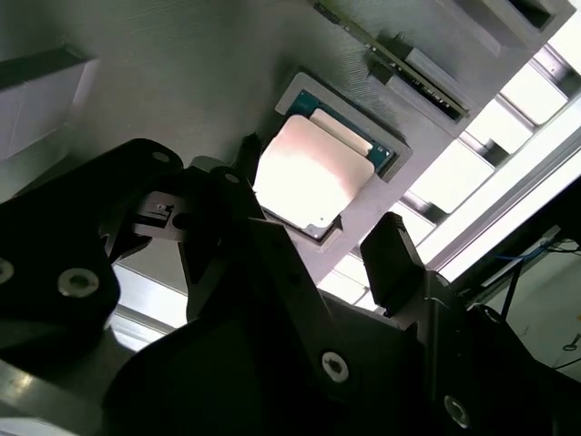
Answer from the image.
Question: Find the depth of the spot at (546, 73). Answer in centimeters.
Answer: 14.8 cm

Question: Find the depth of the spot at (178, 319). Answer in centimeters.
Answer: 22.8 cm

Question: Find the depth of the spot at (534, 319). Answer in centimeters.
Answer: 119.8 cm

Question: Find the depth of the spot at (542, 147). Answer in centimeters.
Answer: 16.6 cm

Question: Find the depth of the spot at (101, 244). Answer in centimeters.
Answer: 7.1 cm

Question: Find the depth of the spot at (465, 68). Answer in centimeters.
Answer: 14.0 cm

